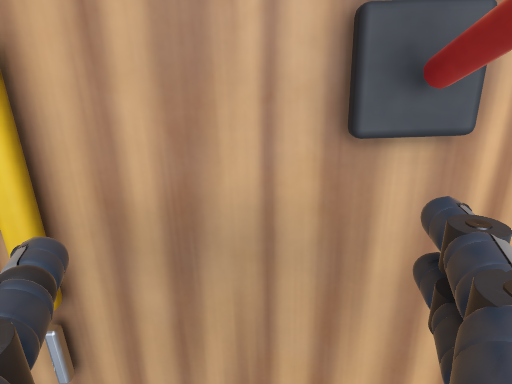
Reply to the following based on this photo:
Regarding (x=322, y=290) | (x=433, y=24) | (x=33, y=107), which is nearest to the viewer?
(x=433, y=24)

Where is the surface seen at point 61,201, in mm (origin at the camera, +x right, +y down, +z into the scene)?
(-126, 6, 213)

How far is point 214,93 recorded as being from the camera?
0.192 metres

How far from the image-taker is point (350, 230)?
222 millimetres

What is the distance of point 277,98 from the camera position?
19.3cm

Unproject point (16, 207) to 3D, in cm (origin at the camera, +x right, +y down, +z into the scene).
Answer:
(-14.3, 0.9, 19.6)

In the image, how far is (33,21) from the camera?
178 mm

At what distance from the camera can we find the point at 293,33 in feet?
0.595

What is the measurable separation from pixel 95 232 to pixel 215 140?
104mm

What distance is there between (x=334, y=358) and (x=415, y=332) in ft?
0.214

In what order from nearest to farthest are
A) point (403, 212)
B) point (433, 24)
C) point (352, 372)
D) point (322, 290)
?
point (433, 24)
point (403, 212)
point (322, 290)
point (352, 372)

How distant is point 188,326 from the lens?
0.248 metres

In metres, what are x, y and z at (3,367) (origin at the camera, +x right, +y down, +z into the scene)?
(-0.053, 0.037, 0.069)

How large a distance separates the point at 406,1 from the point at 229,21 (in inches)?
3.57

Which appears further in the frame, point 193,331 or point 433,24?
point 193,331

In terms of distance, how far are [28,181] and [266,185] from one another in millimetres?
146

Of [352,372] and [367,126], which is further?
[352,372]

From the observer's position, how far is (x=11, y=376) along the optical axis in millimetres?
71

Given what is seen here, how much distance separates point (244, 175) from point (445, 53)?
12.2 cm

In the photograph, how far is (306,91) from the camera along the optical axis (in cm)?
19.2

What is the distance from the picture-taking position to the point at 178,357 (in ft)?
0.845

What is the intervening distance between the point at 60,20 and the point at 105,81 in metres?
0.037

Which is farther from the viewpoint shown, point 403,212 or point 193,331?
point 193,331
